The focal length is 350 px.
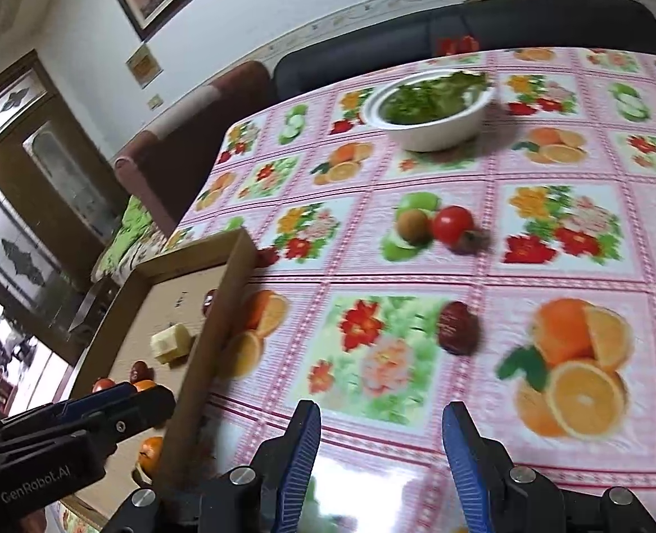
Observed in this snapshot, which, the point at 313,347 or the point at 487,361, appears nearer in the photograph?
the point at 487,361

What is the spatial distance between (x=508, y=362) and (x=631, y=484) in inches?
3.86

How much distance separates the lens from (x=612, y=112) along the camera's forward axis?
27.9 cm

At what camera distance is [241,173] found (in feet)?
1.783

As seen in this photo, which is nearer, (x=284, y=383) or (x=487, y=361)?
(x=487, y=361)

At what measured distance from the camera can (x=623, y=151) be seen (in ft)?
0.769

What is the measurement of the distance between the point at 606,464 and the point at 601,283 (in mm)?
115

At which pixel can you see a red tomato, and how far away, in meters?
(451, 225), 0.229 meters

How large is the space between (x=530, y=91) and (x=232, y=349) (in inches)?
17.70

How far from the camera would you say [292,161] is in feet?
1.587

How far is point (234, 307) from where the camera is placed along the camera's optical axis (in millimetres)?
303

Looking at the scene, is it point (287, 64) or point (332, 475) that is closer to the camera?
point (332, 475)

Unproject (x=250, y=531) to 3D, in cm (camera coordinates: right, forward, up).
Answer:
(-1.9, 5.6, -5.4)

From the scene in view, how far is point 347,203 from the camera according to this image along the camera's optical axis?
0.349 m

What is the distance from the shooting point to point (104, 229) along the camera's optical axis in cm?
283.9

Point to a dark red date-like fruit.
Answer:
(456,325)

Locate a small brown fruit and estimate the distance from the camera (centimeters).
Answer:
(413, 226), 25.7 centimeters

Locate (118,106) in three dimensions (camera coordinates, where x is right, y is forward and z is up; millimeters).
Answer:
(-1816, 2338, 1422)

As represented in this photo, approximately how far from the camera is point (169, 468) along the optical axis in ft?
0.613

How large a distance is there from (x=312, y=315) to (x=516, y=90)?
1.243ft
